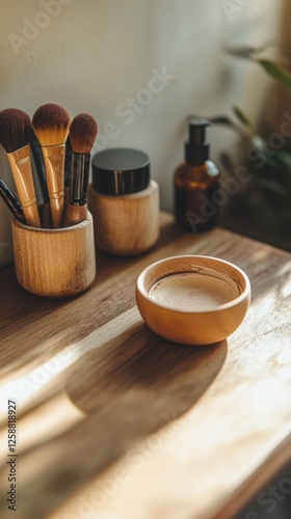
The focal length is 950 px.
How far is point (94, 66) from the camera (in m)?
1.053
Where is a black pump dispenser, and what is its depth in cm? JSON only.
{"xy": [196, 142], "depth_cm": 107.2}
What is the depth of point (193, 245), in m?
1.085
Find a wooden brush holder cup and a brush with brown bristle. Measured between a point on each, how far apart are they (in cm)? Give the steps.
Wooden brush holder cup: pixel (54, 258), depth ≈ 94.5 cm
Brush with brown bristle: pixel (53, 153), depth ≈ 93.6 cm
Difference in the image plane ≈ 10.4 cm
Depth difference = 94.5 − 93.6 = 0.9 cm
Total distance = √(difference in the image plane² + depth difference²) = √(10.4² + 0.9²) = 10.4 cm
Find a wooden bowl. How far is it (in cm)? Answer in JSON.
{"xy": [193, 298], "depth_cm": 92.9}
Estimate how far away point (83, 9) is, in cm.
101.9
